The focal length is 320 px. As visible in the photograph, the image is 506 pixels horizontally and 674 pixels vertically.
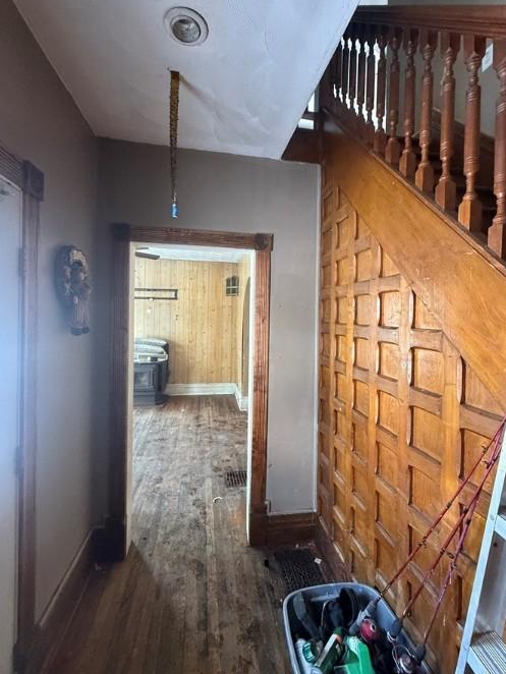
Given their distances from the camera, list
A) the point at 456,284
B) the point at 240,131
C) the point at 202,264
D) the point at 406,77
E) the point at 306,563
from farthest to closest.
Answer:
1. the point at 202,264
2. the point at 306,563
3. the point at 240,131
4. the point at 406,77
5. the point at 456,284

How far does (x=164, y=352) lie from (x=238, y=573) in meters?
4.30

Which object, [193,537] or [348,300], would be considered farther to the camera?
[193,537]

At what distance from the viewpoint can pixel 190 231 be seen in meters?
2.08

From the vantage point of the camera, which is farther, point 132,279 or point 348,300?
point 132,279

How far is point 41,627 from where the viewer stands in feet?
4.83

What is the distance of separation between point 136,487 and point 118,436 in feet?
3.98

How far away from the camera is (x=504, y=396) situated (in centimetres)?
89

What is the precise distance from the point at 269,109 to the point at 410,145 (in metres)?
0.75

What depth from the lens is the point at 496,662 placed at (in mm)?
768

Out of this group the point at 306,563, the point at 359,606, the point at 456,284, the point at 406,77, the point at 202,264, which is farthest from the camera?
the point at 202,264

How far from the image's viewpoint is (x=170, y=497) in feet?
9.46

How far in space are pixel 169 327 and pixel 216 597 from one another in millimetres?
5032

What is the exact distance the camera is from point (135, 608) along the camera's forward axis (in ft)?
6.00

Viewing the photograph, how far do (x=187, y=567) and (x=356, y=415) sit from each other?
4.74ft

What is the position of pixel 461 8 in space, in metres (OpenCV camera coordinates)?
(0.64, -1.02, 0.91)

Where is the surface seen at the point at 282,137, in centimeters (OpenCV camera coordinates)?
(18, -120, 185)

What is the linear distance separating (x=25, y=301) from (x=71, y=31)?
1.06 metres

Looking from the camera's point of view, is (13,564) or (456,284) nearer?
(456,284)

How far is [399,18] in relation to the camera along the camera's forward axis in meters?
1.21

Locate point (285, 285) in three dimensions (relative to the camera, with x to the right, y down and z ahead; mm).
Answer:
(230, -368, 2220)

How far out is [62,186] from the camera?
1551mm

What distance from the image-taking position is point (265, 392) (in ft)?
7.30
